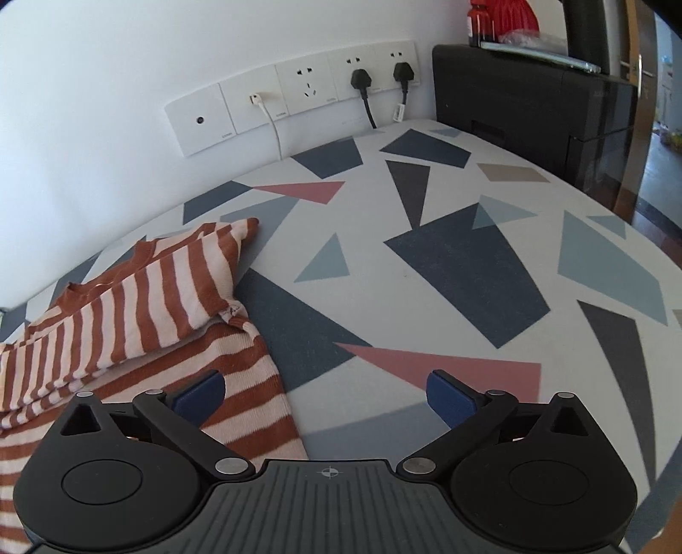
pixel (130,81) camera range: 30.6 cm
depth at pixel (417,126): 47.2 cm
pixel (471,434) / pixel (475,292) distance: 18.2 cm
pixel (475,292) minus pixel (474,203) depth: -7.5 cm
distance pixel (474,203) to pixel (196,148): 38.6 cm
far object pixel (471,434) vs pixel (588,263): pixel (588,263)
